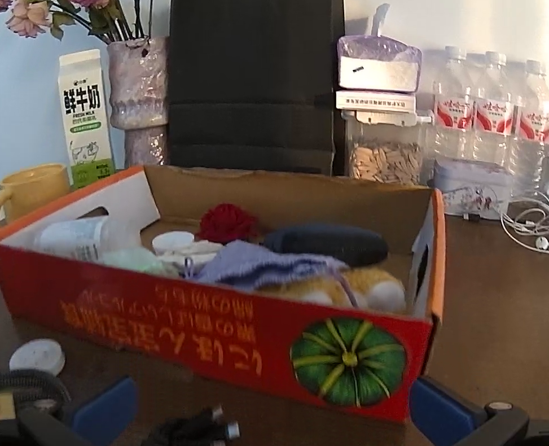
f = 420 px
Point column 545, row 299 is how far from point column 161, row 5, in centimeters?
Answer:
around 73.1 cm
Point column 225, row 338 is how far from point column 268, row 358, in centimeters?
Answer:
around 2.6 cm
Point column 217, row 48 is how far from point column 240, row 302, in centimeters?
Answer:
around 48.1 cm
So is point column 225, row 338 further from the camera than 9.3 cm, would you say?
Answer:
yes
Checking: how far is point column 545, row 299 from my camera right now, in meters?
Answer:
around 0.322 m
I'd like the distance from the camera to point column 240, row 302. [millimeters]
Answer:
around 207 mm
